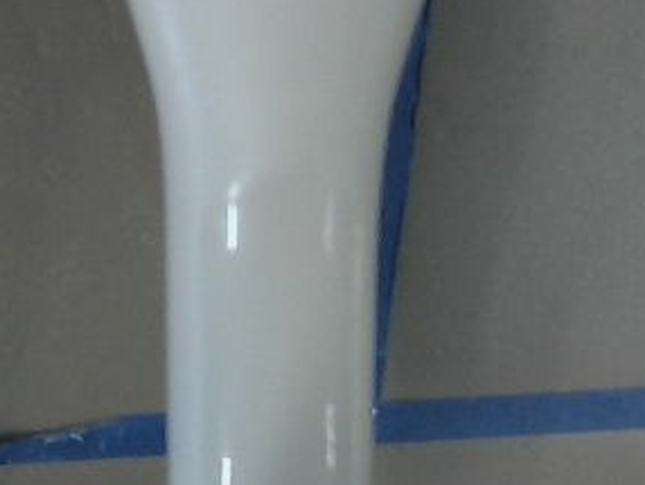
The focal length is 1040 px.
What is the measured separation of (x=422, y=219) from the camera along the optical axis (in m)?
0.183

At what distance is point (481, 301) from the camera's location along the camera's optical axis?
0.633 feet

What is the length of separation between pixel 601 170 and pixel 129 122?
81 mm

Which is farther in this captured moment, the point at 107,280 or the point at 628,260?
the point at 628,260

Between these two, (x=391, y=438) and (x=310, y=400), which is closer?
(x=310, y=400)

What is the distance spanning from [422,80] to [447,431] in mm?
71

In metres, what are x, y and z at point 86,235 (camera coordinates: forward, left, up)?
(0.170, 0.039, 0.001)

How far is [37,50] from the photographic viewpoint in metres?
0.156

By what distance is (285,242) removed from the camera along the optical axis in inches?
4.33

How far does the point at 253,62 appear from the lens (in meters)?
0.106

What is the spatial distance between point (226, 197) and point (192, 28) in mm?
17

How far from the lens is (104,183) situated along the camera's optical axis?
167 mm

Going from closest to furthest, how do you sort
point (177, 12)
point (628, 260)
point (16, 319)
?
point (177, 12) → point (16, 319) → point (628, 260)

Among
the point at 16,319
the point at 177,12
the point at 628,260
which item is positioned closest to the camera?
the point at 177,12

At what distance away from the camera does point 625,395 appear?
8.27 inches

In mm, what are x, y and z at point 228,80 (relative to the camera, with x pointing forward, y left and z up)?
(107, 10, 16)

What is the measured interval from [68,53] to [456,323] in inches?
3.33

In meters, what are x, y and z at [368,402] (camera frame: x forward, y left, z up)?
(0.119, -0.005, -0.018)

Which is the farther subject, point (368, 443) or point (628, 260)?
point (628, 260)

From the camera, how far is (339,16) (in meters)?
0.107

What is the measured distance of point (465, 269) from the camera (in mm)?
189

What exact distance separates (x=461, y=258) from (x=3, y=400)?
85 millimetres

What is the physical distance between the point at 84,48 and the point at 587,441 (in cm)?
12.5
